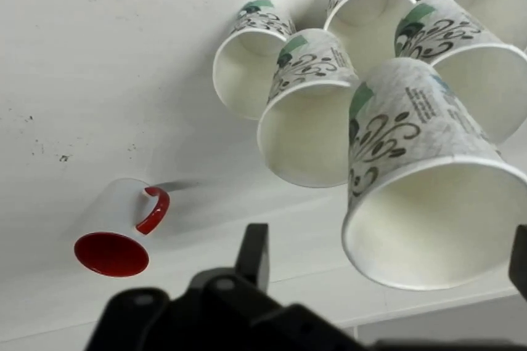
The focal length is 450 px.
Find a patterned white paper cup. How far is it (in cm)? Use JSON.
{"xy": [244, 62], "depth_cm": 48.1}
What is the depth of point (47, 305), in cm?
81.8
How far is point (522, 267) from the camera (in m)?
0.15
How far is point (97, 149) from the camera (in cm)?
58.0
